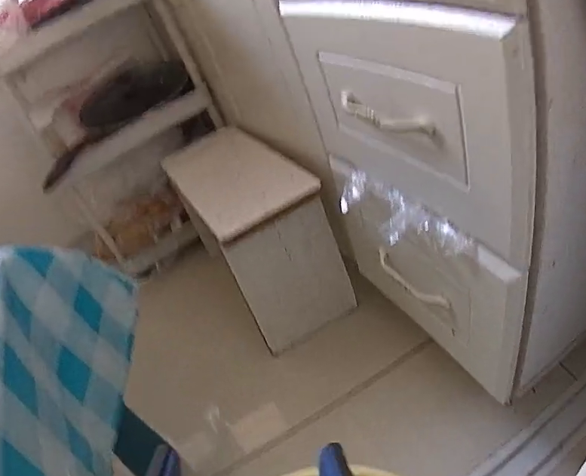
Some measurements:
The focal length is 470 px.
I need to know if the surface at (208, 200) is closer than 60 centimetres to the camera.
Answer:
No
